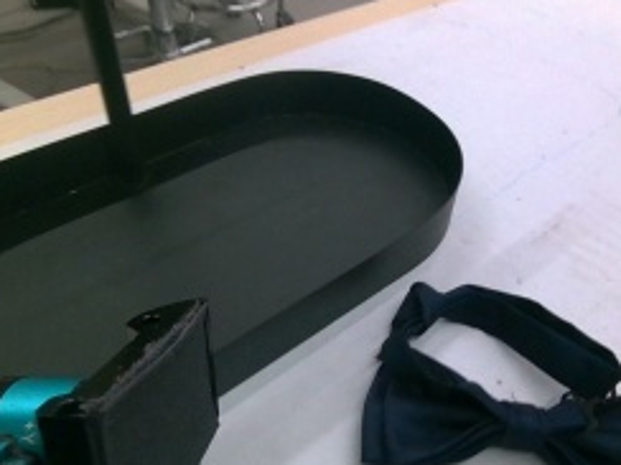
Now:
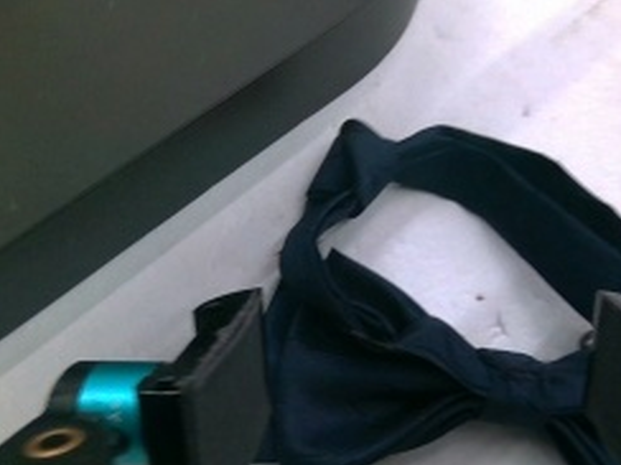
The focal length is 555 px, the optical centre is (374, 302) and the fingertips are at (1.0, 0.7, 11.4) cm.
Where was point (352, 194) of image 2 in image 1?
[420, 319]
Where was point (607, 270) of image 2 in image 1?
[574, 360]
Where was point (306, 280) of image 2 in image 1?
[399, 360]
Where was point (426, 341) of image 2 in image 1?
[470, 388]
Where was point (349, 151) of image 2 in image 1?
[417, 297]
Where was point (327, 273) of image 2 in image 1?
[410, 356]
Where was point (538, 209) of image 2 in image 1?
[529, 328]
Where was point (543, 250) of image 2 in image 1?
[537, 351]
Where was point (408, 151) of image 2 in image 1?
[450, 298]
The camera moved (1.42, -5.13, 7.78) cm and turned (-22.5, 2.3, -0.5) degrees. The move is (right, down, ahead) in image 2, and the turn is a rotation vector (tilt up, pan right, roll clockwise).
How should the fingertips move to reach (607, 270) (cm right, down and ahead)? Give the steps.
Match in image 1: (574, 360)
Lens distortion: small
Without the rotation = (574, 360) rotated by (22.5, -2.3, 0.5) degrees = (556, 140)
Shift in y = 140 − 270 = -130 px
Pixels from centre = 140 − 302 = -162 px
Depth = (focal length × move down − pixels from centre × move ahead) / shift = (555 × (-5.13) − (-162) × 7.78) / (-130) = (-2847.15 − (-1260.36)) / (-130) = -1586.79 / (-130) = 12.2 cm
Right of the camera = (x − centre x) × depth / focal length = (607 − 374) × 12.2 / 555 = 5.1 cm
Down from the camera = (y − centre y) × depth / focal length = (270 − 302) × 12.2 / 555 = -0.7 cm
Offset = (right, down, depth) − fingertips = (5.1, -0.7, 12.2) − (1.0, 0.7, 11.4) = (4.1, -1.4, 0.8) cm
Between the fingers? maybe
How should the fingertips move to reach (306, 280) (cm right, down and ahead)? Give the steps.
Match in image 1: (399, 360)
Lens distortion: small
Without the rotation = (399, 360) rotated by (22.5, -2.3, 0.5) degrees = (377, 137)
Shift in y = 137 − 280 = -143 px
Pixels from centre = 137 − 302 = -165 px
Depth = (focal length × move down − pixels from centre × move ahead) / shift = (555 × (-5.13) − (-165) × 7.78) / (-143) = (-2847.15 − (-1283.7)) / (-143) = -1563.45 / (-143) = 10.9 cm
Right of the camera = (x − centre x) × depth / focal length = (306 − 374) × 10.9 / 555 = -1.3 cm
Down from the camera = (y − centre y) × depth / focal length = (280 − 302) × 10.9 / 555 = -0.4 cm
Offset = (right, down, depth) − fingertips = (-1.3, -0.4, 10.9) − (1.0, 0.7, 11.4) = (-2.3, -1.1, -0.5) cm
Between the fingers? maybe
